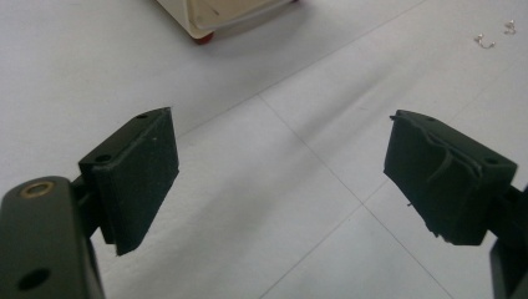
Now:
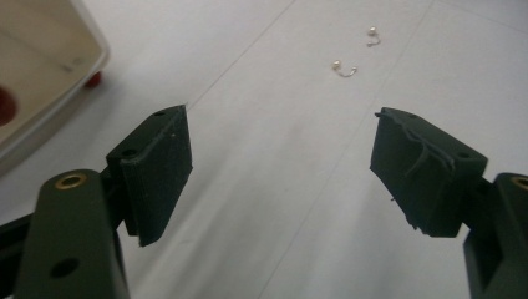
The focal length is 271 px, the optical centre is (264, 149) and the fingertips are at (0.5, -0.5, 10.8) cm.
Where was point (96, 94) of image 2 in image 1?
[293, 8]
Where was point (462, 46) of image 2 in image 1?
out of view
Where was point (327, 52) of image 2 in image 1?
[471, 28]
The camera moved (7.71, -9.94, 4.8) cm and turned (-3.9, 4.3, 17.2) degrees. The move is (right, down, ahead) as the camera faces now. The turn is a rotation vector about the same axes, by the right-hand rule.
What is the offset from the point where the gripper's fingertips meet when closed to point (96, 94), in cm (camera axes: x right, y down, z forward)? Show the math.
In image 1: (293, 8)
Lens distortion: small
Corrected for the turn = (293, 8) rotated by (3.9, -4.3, -17.2) degrees = (226, -16)
Disparity in x = 226 − 96 = 130 px
Pixels from centre = 226 − 264 = -38 px
Depth = (focal length × move right − pixels from centre × move ahead) ÷ disparity = (271 × 7.71 − (-38) × 4.8) ÷ 130 = (2089.41 − (-182.4)) ÷ 130 = 2271.81 ÷ 130 = 17.5 cm
Right of the camera = (x − centre x) × depth ÷ focal length = (96 − 264) × 17.5 ÷ 271 = -10.8 cm
Down from the camera = (y − centre y) × depth ÷ focal length = (94 − 149) × 17.5 ÷ 271 = -3.6 cm
From the fingertips = (right, down, depth) − fingertips = (-10.8, -3.6, 17.5) − (0.5, -0.5, 10.8) = (-11.3, -3.1, 6.7) cm
Would closing now pinch that exact spot? no
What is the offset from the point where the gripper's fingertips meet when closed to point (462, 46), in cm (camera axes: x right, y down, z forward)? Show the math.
In image 1: out of view, so can't triangulate
Depth by eye ≈ 19.3 cm
Right of the camera ≈ 14.3 cm
Down from the camera ≈ -7.4 cm
From the fingertips = (right, down, depth) − fingertips = (14.3, -7.4, 19.3) − (0.5, -0.5, 10.8) = (13.8, -6.9, 8.5) cm
Would closing now pinch that exact spot? no
